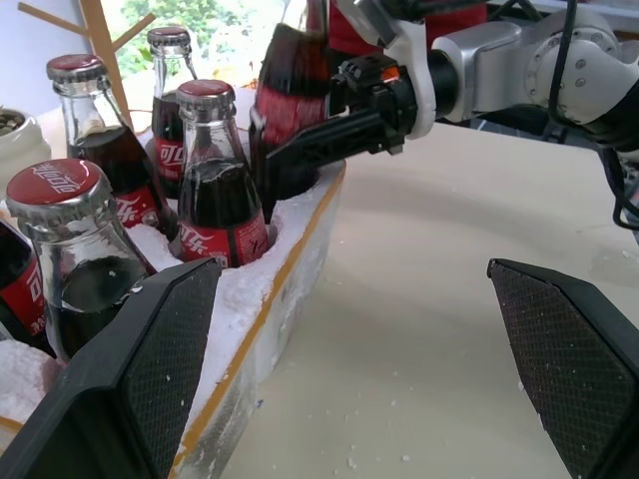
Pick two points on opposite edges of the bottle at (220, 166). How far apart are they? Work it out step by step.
Real span ≈ 10.1 cm
Opposite edges: (216, 80), (225, 266)
Apparent span = √((225 - 216)² + (266 - 80)²) = 186 px
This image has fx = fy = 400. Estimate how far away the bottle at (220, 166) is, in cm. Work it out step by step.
Distance from the camera = focal length × real span / apparent span = 400 × 10.1 / 186 = 21.7 cm
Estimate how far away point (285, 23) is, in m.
0.231
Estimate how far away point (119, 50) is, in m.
0.482
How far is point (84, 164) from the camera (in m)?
0.134
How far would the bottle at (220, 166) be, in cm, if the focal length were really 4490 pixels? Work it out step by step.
Distance from the camera = focal length × real span / apparent span = 4490 × 10.1 / 186 = 243.8 cm
